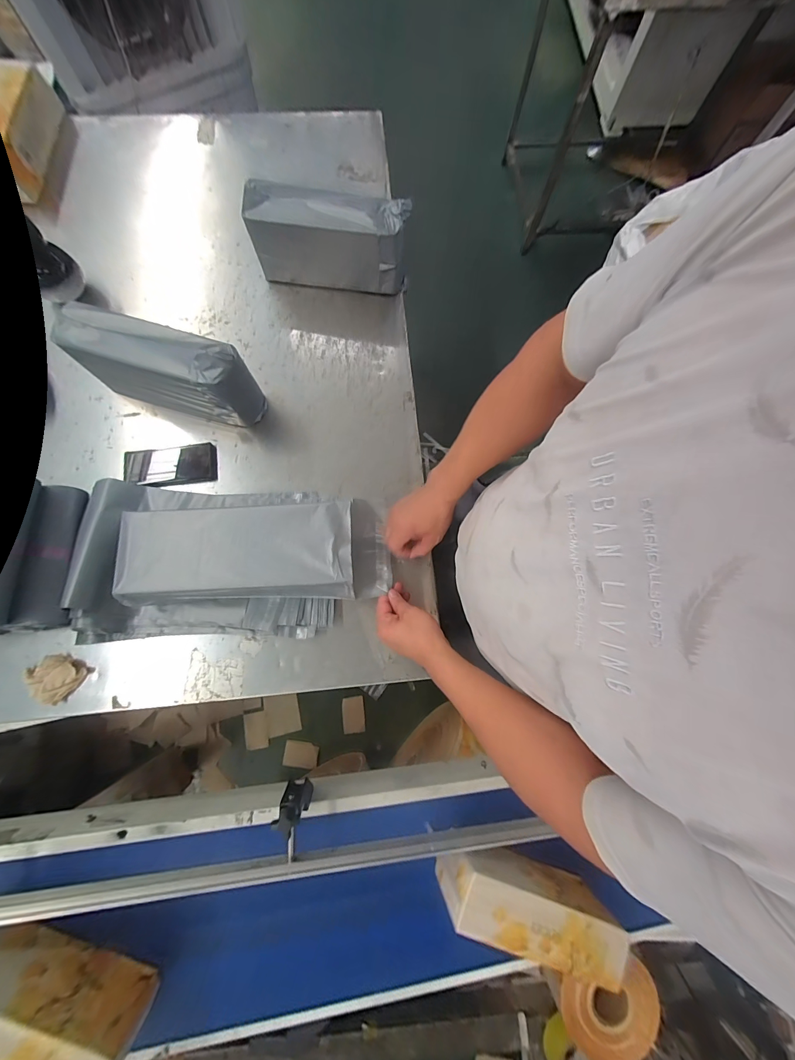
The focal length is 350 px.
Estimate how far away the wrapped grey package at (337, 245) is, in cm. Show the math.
Edges: (241, 217), (403, 236)
True span parallel to the image plane ≈ 33.9 cm
Span in pixels = √((403 - 241)² + (236 - 217)²) = 163 px
Depth = focal length · true span / span in pixels = 350 · 33.9 / 163 = 72.8 cm
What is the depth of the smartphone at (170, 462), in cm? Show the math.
Edges: (123, 470), (218, 462)
True span parallel to the image plane ≈ 18.3 cm
Span in pixels = √((218 - 123)² + (470 - 462)²) = 95 px
Depth = focal length · true span / span in pixels = 350 · 18.3 / 95 = 67.4 cm
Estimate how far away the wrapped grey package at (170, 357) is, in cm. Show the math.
Edges: (50, 337), (265, 397)
True span parallel to the image plane ≈ 41.2 cm
Span in pixels = √((265 - 50)² + (397 - 337)²) = 223 px
Depth = focal length · true span / span in pixels = 350 · 41.2 / 223 = 64.7 cm
